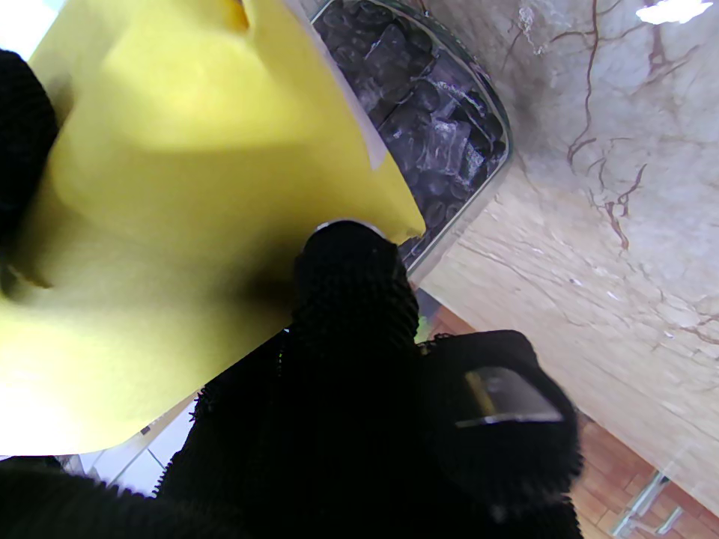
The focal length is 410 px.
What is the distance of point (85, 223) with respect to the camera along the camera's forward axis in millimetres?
74

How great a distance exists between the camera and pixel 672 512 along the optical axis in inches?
20.51

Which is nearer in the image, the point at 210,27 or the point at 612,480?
the point at 210,27

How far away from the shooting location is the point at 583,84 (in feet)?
0.443

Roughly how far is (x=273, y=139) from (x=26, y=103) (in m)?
0.045

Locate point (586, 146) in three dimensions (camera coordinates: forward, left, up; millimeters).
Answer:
(155, -78, 43)

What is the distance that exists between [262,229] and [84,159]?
1.42 inches

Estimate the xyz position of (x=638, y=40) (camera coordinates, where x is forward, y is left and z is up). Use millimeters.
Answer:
(114, -70, 58)

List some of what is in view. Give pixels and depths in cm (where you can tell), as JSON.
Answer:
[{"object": "yellow label", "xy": [175, 195], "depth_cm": 7.6}, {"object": "glass jar", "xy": [430, 127]}]

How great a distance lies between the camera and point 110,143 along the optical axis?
0.068 meters

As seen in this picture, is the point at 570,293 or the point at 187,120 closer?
the point at 187,120

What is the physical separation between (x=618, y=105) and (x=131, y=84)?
0.442ft

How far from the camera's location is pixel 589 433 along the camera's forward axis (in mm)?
558

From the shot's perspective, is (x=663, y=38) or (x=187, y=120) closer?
(x=187, y=120)

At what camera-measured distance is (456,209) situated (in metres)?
0.156

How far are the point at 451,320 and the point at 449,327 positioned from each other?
0.012m

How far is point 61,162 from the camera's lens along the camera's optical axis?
69 millimetres

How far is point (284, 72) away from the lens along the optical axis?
0.072 m
